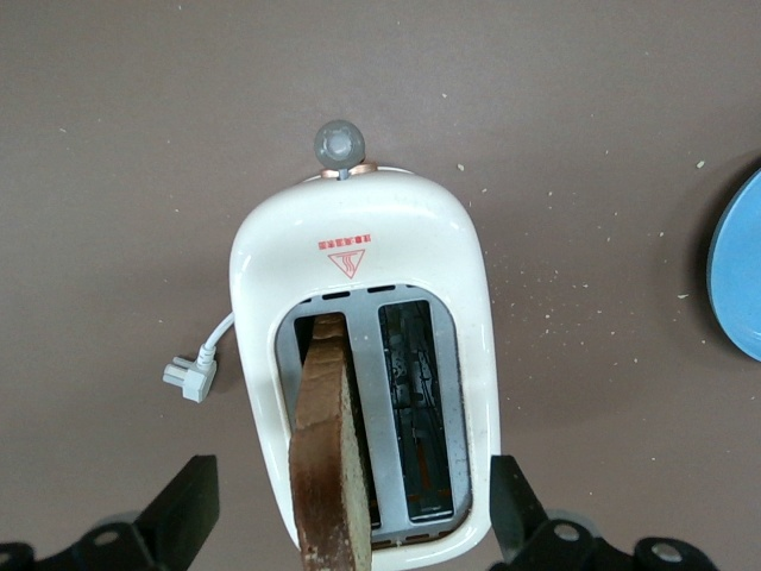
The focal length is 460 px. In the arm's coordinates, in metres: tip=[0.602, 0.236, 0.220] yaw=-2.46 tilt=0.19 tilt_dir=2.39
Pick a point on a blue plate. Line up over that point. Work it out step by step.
Blue plate: pixel (735, 246)
Where the gripper would land: (360, 374)
Error right in the picture ≈ 0.309 m
Error up in the picture ≈ 0.031 m
Picture right, in the arm's axes = (cos(yaw), sin(yaw)) = (cos(-2.46), sin(-2.46)) = (-0.777, -0.630)
Picture up, in the arm's axes = (-sin(yaw), cos(yaw)) = (0.630, -0.777)
Move = error right × picture right + error up × picture up = 0.309 × (-0.777, -0.630) + 0.031 × (0.630, -0.777) = (-0.221, -0.219) m
Target = tip + move = (0.602, 0.236) + (-0.221, -0.219) = (0.381, 0.017) m
Length of the move = √((-0.221)² + (-0.219)²) = 0.311 m
Lined up to begin with (within 0.02 m)? 0.311 ≥ 0.02, so no
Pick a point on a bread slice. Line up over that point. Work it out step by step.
Bread slice: pixel (328, 488)
Where the gripper would land: (360, 374)
Error right in the picture ≈ -0.010 m
Error up in the picture ≈ -0.011 m
Picture right, in the arm's axes = (cos(yaw), sin(yaw)) = (cos(-2.46), sin(-2.46)) = (-0.777, -0.630)
Picture up, in the arm's axes = (-sin(yaw), cos(yaw)) = (0.630, -0.777)
Move = error right × picture right + error up × picture up = -0.010 × (-0.777, -0.630) + (-0.011) × (0.630, -0.777) = (0.001, 0.015) m
Target = tip + move = (0.602, 0.236) + (0.001, 0.015) = (0.603, 0.251) m
Length of the move = √(0.001² + 0.015²) = 0.015 m
Lined up to begin with (within 0.02 m)? 0.015 < 0.02, so yes
